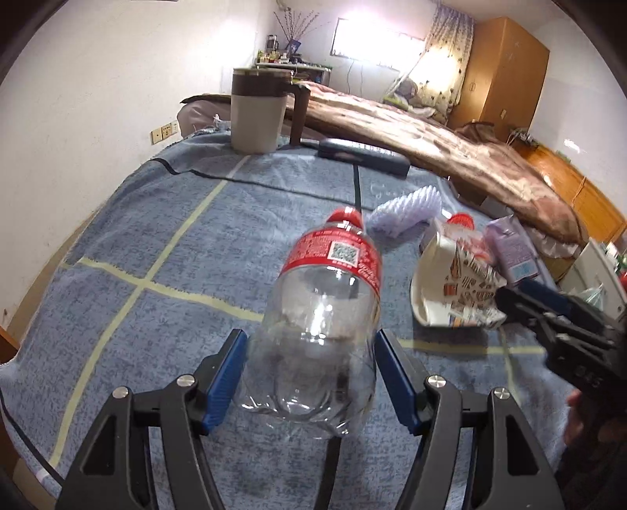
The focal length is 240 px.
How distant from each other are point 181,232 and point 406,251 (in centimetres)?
20.7

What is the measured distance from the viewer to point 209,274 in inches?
6.53

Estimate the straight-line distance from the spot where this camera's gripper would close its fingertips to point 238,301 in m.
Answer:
0.06

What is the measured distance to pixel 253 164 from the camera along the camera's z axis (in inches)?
11.32

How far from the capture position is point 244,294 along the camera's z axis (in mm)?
161

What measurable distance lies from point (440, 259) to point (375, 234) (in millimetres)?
76

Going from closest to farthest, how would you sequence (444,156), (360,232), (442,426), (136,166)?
1. (442,426)
2. (360,232)
3. (444,156)
4. (136,166)

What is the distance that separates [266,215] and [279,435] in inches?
7.19

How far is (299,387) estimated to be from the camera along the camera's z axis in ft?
0.27

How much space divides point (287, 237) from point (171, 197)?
135mm

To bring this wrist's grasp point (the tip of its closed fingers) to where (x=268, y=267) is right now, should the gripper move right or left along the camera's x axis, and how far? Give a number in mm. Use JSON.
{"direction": "left", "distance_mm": 31}

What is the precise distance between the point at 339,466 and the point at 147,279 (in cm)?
17.6

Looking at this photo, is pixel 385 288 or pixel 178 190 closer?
pixel 385 288

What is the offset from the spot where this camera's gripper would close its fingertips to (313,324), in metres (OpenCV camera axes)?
(0.002, -0.013, -0.034)

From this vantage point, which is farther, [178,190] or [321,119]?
[321,119]

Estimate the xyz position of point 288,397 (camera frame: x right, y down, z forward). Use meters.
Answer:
(-0.008, 0.046, 0.080)

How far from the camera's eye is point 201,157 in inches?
10.77

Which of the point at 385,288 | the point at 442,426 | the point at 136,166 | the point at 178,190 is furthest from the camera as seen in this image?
the point at 136,166

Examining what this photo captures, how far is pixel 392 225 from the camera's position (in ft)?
0.70

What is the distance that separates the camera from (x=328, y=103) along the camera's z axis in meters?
1.00

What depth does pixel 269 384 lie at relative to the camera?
0.277ft

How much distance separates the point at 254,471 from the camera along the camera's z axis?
3.45 inches

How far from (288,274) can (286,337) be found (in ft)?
0.11

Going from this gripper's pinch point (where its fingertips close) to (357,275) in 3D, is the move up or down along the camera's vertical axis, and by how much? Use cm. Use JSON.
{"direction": "up", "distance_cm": 3.3}

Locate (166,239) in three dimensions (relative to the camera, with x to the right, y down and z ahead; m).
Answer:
(-0.123, -0.027, 0.180)

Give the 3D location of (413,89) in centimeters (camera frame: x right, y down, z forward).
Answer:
(107.7, -189.0, 181.8)

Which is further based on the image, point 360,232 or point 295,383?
point 360,232
